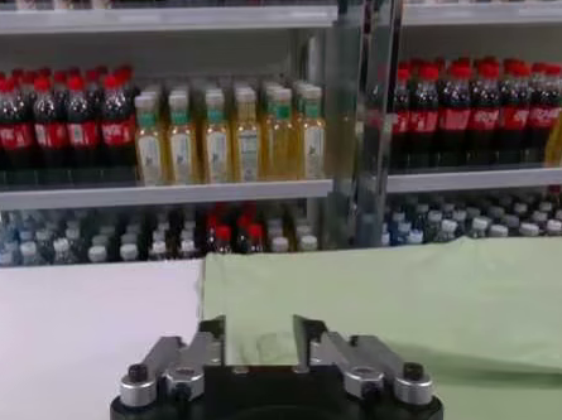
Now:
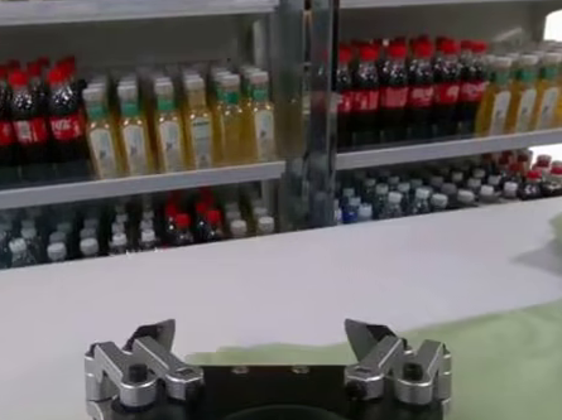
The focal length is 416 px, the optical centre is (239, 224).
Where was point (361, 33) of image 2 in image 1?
[423, 52]
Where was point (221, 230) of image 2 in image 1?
[262, 245]
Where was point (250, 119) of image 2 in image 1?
[300, 134]
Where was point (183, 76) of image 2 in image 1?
[235, 88]
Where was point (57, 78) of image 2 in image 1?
[112, 85]
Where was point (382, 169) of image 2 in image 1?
[436, 195]
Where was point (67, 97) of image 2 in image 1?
[120, 104]
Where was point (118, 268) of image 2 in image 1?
[149, 275]
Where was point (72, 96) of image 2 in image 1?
[125, 103]
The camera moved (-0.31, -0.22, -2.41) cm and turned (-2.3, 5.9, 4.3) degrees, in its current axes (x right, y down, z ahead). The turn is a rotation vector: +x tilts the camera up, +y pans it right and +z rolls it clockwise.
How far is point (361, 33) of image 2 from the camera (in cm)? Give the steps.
Match in image 1: (423, 52)
Lens distortion: small
Without the rotation = (423, 52) rotated by (2.3, -5.9, -4.3) degrees = (363, 27)
Disparity in y = 27 - 33 = -6 px, too small to triangulate
Depth by eye: about 123.5 cm
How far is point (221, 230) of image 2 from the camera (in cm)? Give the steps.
Match in image 1: (262, 245)
Lens distortion: small
Without the rotation = (262, 245) rotated by (2.3, -5.9, -4.3) degrees = (220, 228)
Disparity in y = 228 - 230 = -2 px, too small to triangulate
Depth by eye: about 103.4 cm
